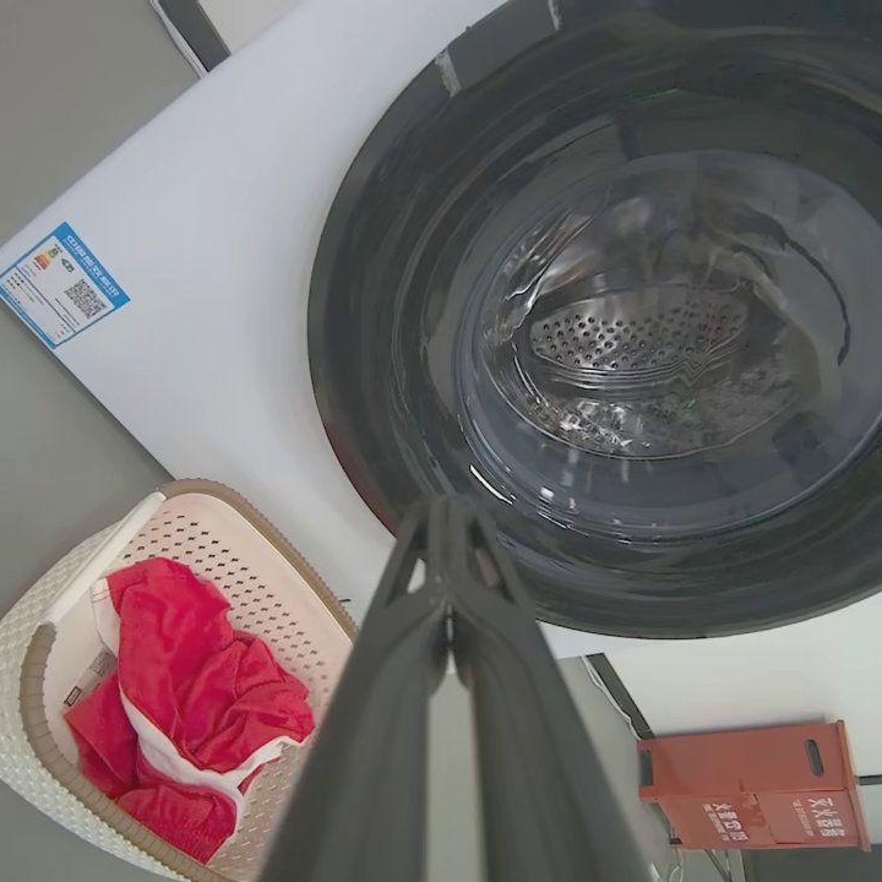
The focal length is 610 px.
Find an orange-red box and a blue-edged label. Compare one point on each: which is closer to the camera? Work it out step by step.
Orange-red box: at (753, 788), depth ≈ 166.6 cm
Blue-edged label: at (56, 286), depth ≈ 47.3 cm
Compare the depths: 47.3 < 166.6
Closer to the camera: blue-edged label
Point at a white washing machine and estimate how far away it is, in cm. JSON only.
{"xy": [339, 283], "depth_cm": 42.3}
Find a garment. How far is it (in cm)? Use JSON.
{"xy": [188, 720], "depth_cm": 50.8}
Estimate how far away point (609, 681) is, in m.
1.690
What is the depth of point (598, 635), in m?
0.622
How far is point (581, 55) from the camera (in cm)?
31.5
